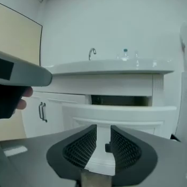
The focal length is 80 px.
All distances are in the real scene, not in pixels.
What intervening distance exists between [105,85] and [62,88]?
233mm

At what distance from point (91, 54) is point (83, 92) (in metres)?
0.625

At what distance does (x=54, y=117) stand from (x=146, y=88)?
50.4 centimetres

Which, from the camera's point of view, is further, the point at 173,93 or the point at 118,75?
the point at 173,93

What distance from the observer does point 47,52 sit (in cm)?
110.3

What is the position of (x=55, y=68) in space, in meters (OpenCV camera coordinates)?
(-0.187, -0.120, 0.369)

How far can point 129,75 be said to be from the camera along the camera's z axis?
0.305 meters

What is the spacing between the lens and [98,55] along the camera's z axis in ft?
2.674

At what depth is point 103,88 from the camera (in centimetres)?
35.0

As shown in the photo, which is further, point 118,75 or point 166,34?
point 166,34

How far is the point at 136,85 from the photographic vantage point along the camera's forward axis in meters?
0.301

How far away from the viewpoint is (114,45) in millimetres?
739

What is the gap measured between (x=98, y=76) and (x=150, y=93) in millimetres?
239

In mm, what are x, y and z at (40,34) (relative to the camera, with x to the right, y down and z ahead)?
(-993, -1016, 1138)

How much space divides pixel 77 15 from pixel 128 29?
2.499 feet

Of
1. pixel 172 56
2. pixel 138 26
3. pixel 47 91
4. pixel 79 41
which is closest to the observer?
pixel 47 91

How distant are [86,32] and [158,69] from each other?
95.6 cm

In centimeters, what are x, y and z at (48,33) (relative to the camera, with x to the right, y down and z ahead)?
(-78.7, -96.6, 108.6)

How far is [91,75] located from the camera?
1.185 ft

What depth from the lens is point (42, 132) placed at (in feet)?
1.730

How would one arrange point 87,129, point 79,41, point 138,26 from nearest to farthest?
1. point 87,129
2. point 138,26
3. point 79,41

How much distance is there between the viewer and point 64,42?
0.970 metres

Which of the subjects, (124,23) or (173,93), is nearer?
(173,93)
